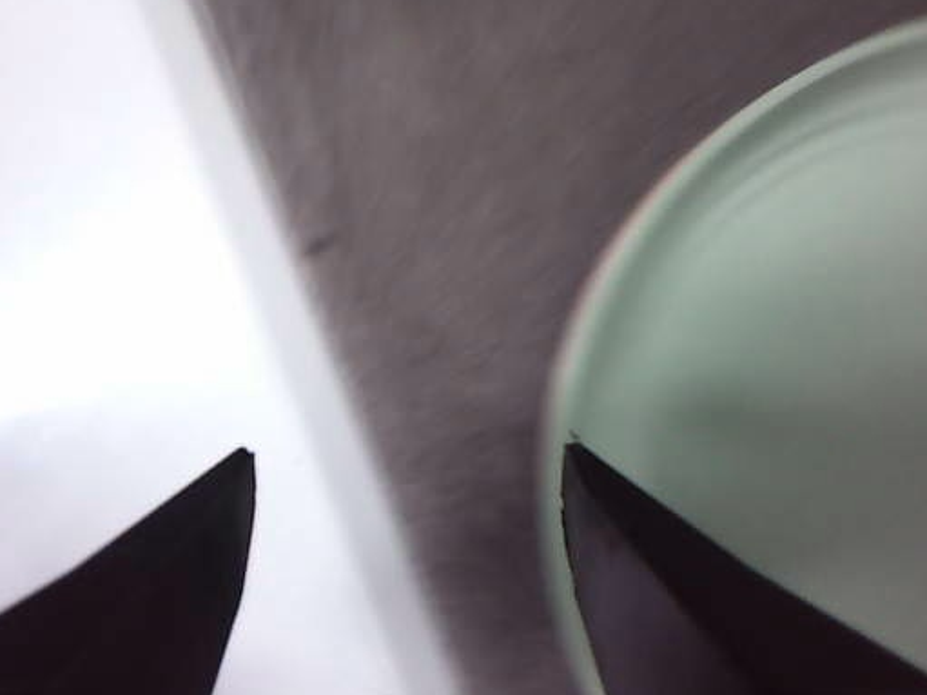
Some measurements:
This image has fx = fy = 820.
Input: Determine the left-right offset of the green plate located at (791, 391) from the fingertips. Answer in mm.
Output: Right: 99 millimetres
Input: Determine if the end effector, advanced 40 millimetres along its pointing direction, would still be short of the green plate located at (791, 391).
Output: Yes
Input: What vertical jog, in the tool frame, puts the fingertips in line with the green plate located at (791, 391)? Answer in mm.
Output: Down: 32 millimetres
